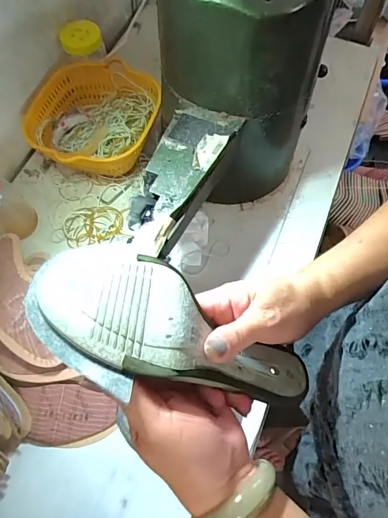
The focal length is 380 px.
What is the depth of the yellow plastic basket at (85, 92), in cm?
65.1
